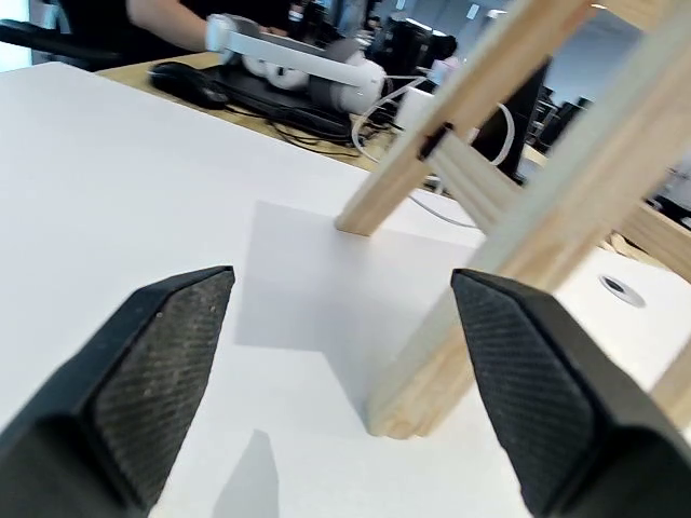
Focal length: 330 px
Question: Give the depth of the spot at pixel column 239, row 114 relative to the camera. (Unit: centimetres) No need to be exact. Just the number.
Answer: 48

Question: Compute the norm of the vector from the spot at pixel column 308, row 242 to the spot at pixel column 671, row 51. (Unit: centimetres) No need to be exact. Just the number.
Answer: 23

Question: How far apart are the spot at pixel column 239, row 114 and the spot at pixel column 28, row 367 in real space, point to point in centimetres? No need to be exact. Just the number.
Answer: 44

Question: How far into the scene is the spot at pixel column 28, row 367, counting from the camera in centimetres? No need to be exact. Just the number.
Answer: 14

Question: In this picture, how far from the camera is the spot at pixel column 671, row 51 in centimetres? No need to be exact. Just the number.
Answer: 10

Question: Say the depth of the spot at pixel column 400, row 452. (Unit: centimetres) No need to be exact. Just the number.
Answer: 16

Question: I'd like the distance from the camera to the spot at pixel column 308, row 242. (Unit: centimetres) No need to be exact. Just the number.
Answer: 28

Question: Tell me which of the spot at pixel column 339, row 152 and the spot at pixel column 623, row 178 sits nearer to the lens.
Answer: spot at pixel column 623, row 178

